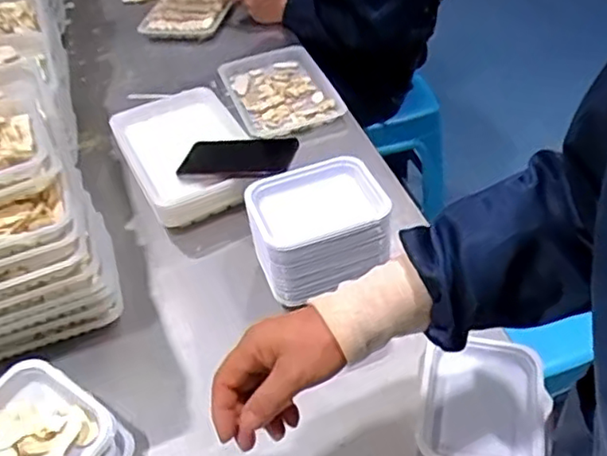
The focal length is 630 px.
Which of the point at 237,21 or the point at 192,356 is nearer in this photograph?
the point at 192,356

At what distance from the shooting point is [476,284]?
0.420 metres

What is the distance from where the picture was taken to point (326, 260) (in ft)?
2.297

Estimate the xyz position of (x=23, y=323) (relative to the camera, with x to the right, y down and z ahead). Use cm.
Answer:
(-30.2, 10.3, 68.5)

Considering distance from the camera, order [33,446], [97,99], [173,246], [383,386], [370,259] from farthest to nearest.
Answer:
[97,99] > [173,246] > [370,259] > [383,386] > [33,446]

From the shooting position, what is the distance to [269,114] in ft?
3.397

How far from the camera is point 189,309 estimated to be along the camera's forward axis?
2.508ft

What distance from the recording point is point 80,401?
616 millimetres

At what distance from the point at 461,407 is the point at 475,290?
10.51 inches

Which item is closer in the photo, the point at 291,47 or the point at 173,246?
the point at 173,246

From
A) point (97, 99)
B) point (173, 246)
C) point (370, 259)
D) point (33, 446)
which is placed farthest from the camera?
point (97, 99)

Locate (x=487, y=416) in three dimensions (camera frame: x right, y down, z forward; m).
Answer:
(0.185, 0.190, 0.629)

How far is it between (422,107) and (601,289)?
4.201 ft

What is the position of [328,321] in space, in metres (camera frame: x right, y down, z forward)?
(0.017, 0.064, 0.425)

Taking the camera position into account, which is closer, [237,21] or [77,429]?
[77,429]

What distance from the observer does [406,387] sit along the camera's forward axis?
66.1 centimetres

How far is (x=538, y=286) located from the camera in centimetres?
43.5

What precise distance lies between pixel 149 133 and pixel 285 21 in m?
0.446

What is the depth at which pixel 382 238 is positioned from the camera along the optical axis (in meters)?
0.721

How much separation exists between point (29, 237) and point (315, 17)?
0.777 m

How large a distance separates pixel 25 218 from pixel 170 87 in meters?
0.558

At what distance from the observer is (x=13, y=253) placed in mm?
622

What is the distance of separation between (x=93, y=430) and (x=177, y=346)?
0.496 ft
